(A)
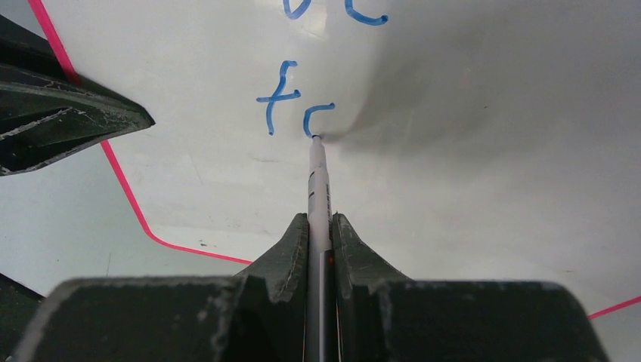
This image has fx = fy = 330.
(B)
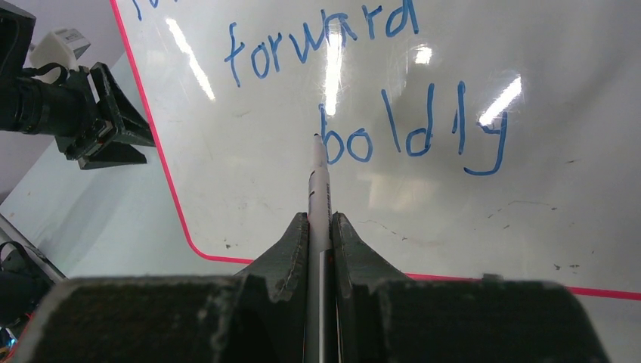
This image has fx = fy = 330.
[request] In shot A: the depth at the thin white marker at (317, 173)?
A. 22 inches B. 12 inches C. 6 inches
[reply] C.
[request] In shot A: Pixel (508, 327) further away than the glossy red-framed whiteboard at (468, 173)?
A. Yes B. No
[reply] B.
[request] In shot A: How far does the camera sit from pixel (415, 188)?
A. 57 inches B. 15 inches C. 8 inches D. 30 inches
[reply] C.
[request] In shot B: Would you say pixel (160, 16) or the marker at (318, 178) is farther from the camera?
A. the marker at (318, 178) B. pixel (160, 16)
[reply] B.
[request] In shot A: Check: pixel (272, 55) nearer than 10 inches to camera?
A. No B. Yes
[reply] B.
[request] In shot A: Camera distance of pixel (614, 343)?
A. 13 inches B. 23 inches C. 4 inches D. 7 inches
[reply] A.
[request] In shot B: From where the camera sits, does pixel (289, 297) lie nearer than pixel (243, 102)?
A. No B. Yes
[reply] B.
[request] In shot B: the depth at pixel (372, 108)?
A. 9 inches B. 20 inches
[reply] A.
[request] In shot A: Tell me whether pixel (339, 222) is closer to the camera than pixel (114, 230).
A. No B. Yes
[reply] B.
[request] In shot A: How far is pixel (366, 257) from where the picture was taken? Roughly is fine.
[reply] 4 inches
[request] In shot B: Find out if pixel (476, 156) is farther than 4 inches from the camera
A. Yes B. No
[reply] A.
